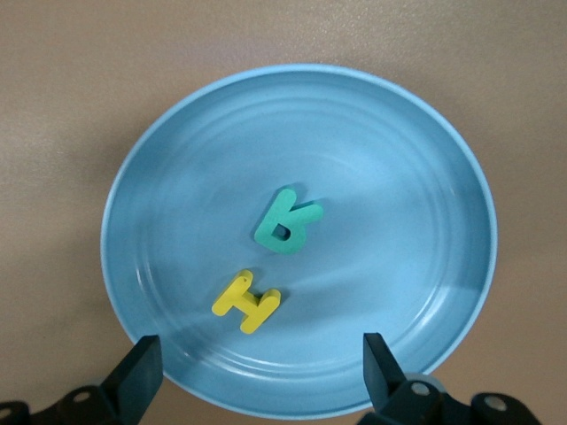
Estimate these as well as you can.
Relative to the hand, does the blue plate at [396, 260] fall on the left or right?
right
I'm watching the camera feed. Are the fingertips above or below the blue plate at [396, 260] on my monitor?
below
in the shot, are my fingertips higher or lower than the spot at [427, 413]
higher
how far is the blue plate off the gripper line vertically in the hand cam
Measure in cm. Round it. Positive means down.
-3
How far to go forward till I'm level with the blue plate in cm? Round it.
3
